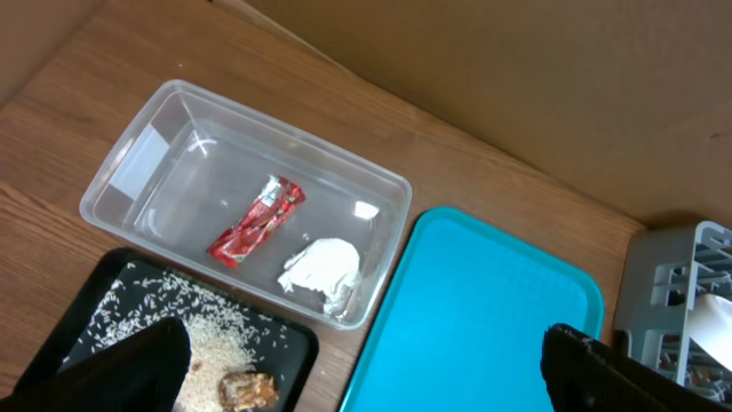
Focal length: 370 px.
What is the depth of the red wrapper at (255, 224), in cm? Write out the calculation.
True span ~ 12.8 cm
Edges: (224, 262), (290, 183)
Apparent span = sqrt((290 - 224)**2 + (262 - 183)**2) = 103 px
Distance from the camera = focal length * true span / apparent span = 370 * 12.8 / 103 = 46.0 cm
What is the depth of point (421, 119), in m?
0.595
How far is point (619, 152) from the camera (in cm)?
49.7
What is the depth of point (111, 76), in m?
0.523
